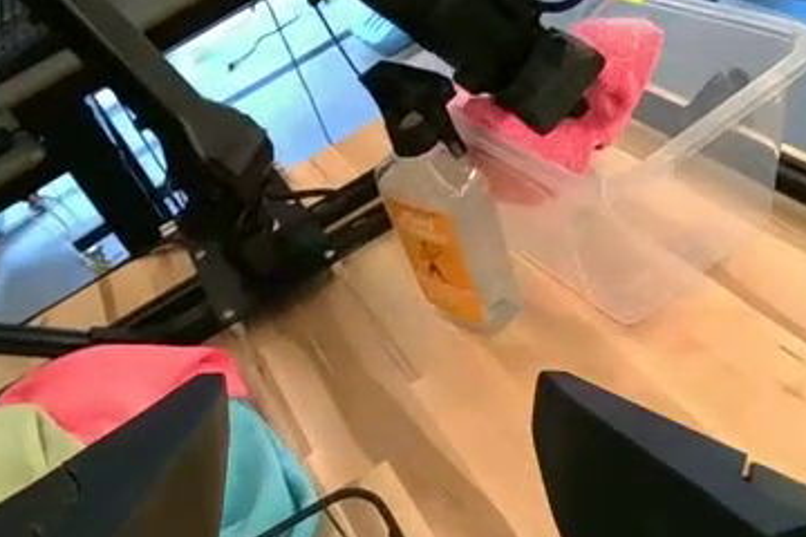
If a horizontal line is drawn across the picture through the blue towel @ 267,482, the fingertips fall above it.
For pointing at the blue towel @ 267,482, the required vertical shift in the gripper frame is down.
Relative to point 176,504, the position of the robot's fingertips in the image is higher.
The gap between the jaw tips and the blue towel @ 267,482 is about 42.2 cm.
